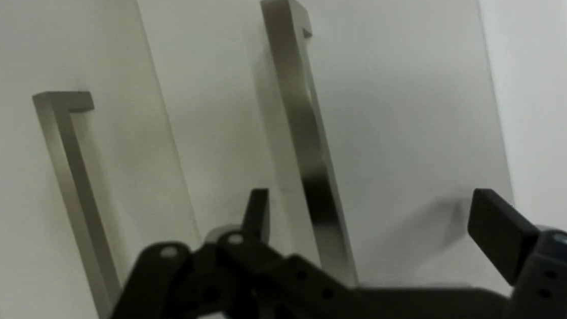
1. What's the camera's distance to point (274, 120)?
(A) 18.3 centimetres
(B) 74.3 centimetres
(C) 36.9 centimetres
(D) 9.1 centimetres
A
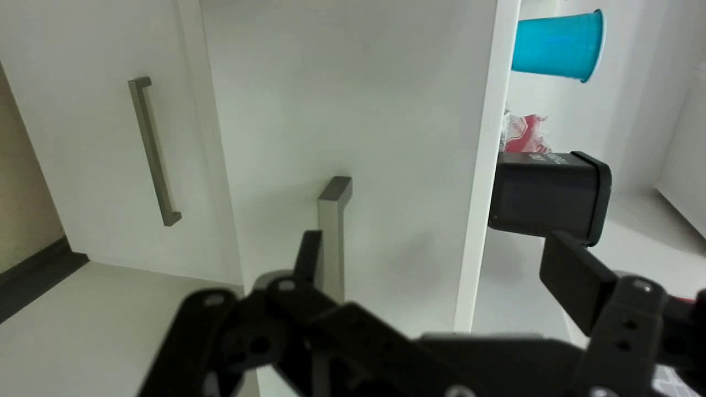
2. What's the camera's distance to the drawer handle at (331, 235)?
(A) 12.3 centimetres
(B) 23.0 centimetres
B
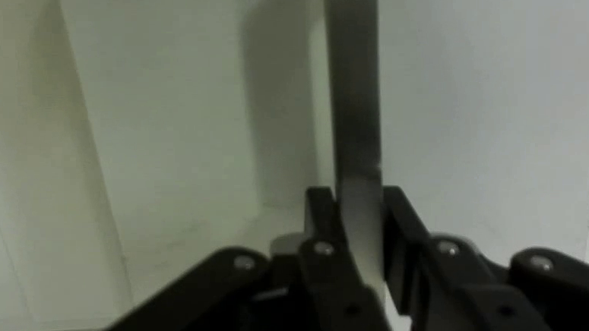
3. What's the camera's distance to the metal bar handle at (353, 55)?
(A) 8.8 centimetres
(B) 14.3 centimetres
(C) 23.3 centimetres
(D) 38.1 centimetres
B
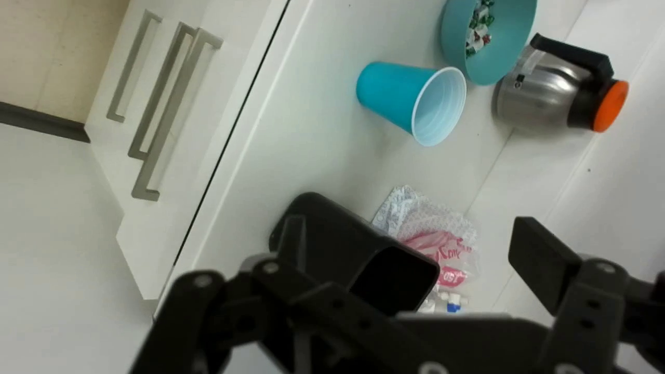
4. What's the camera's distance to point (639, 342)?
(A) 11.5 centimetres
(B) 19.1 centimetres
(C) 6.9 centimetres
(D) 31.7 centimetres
A
